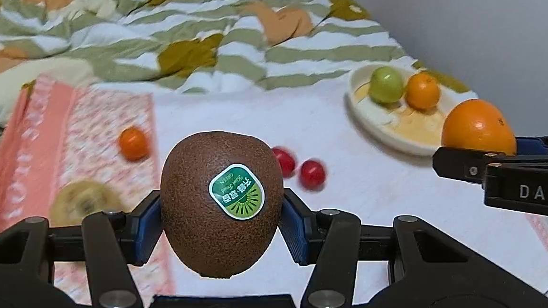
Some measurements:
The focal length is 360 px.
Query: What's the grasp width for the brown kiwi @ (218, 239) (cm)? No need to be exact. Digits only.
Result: 5
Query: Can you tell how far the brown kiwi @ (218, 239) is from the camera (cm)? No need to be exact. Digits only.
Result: 12
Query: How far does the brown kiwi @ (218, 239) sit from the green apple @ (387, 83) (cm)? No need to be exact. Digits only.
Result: 43
